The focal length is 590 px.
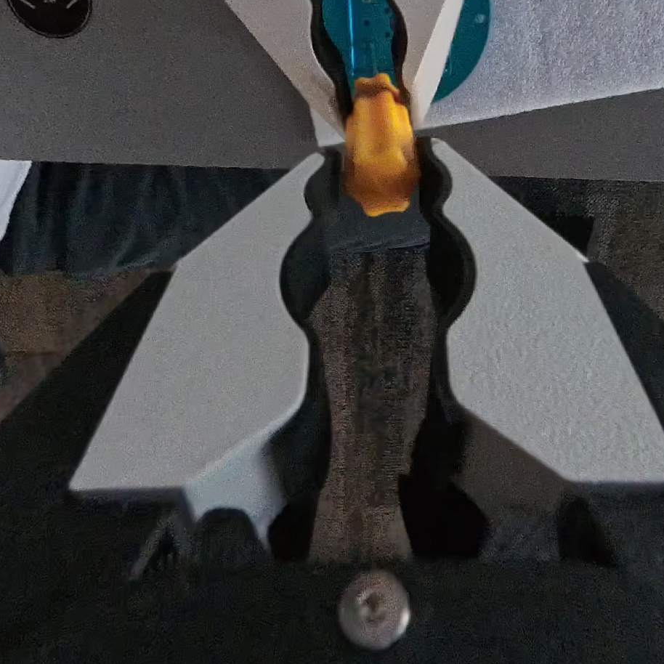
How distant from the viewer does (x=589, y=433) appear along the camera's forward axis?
71 millimetres

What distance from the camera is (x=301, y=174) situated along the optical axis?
115 mm

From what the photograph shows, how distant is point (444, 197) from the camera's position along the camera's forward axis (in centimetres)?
10.7

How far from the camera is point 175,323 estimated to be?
3.49 inches

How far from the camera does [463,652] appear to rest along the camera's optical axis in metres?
0.054

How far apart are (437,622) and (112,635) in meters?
0.027

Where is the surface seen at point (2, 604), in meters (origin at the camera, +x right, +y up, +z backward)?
(-0.030, -0.023, -0.064)

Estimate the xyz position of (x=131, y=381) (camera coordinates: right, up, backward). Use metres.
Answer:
(-0.025, -0.005, -0.082)

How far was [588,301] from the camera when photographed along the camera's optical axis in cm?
8.6

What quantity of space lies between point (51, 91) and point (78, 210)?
0.189 m

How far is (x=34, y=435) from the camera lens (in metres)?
0.077

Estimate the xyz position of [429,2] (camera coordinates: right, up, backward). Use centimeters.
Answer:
(2.5, 8.3, -13.1)

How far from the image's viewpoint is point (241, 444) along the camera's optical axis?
0.241 feet

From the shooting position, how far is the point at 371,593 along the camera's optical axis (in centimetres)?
5.9
